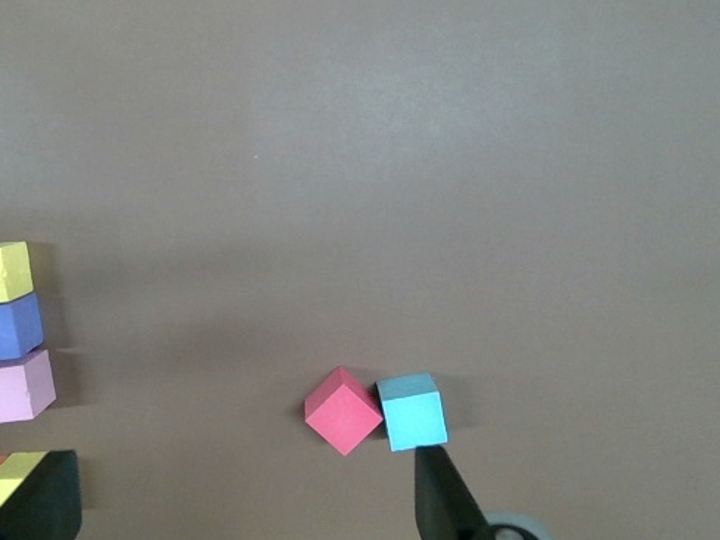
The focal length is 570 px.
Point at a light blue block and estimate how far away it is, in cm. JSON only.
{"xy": [412, 407], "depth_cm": 60.3}
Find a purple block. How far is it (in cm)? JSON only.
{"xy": [3, 332], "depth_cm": 60.2}
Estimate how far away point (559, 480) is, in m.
0.66
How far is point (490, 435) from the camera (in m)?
0.66
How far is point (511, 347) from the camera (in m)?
0.65
